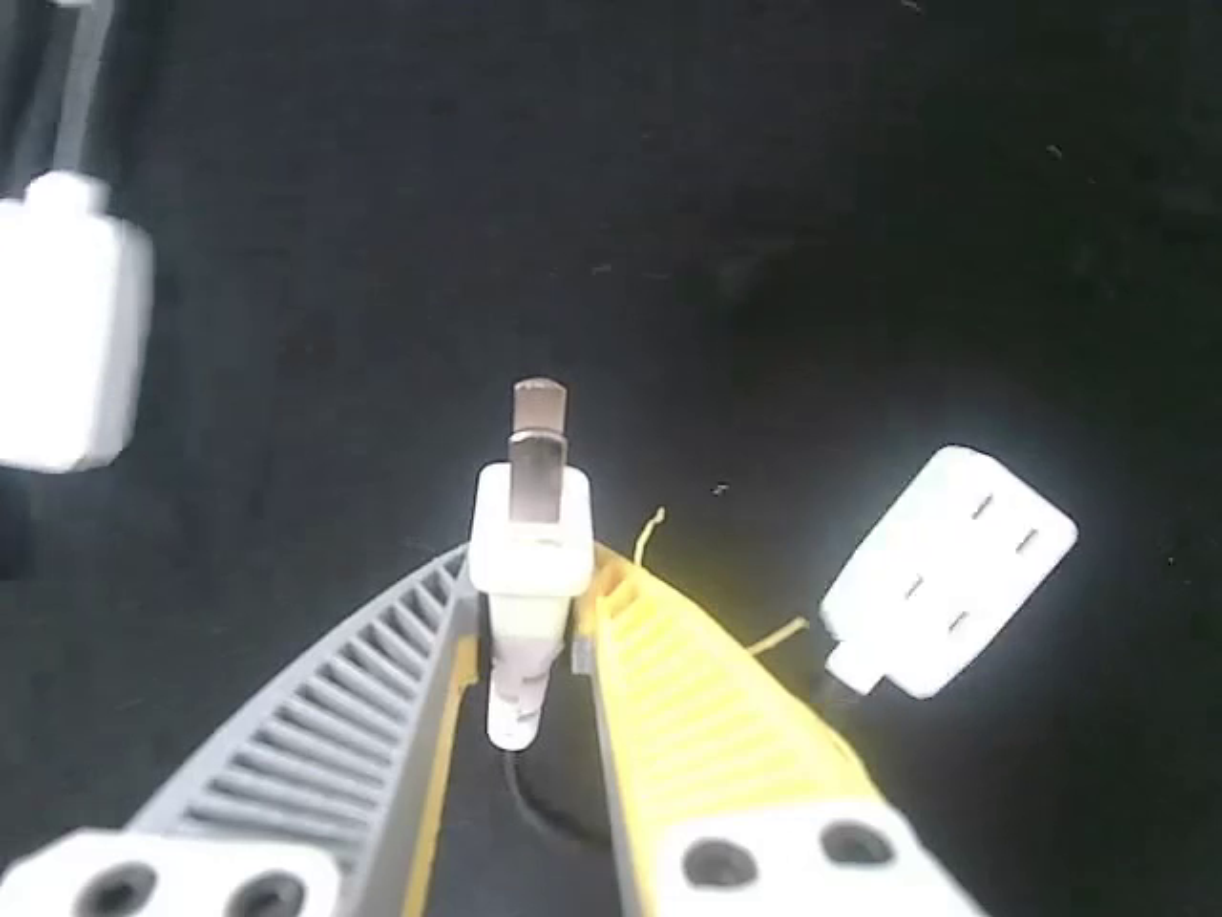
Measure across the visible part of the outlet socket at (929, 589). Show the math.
Real span: about 5.9 cm
Endpoints: (848, 687), (1020, 480)
Span in the image = sqrt((1020 - 848)^2 + (687 - 480)^2) = 269 px
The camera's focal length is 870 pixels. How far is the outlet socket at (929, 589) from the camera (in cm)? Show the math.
Distance from the camera = focal length * real span / span in the image = 870 * 5.9 / 269 = 19.1 cm
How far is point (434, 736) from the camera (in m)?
0.097
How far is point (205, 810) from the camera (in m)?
0.079
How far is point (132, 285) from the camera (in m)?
0.194
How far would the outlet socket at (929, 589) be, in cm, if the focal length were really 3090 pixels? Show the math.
Distance from the camera = focal length * real span / span in the image = 3090 * 5.9 / 269 = 67.8 cm
